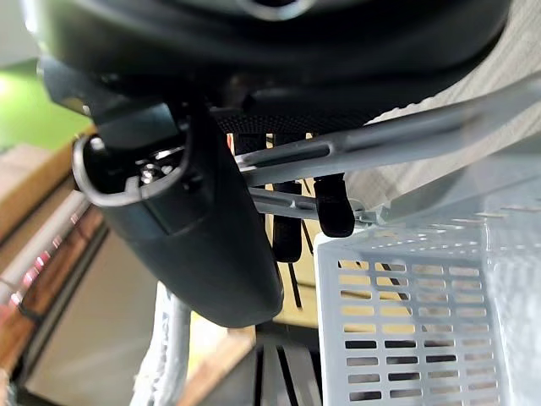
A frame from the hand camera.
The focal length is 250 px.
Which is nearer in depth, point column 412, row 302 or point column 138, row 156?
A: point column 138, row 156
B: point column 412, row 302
A

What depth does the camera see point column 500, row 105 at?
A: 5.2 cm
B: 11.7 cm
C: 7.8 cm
C

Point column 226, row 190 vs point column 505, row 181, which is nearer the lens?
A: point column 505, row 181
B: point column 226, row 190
B

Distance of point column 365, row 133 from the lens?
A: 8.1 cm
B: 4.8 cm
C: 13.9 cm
A

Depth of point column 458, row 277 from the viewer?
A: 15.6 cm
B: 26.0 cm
B

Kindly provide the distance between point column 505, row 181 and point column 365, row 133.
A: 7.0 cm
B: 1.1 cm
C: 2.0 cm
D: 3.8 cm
A

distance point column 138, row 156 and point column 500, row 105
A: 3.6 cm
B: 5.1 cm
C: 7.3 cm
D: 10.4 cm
D

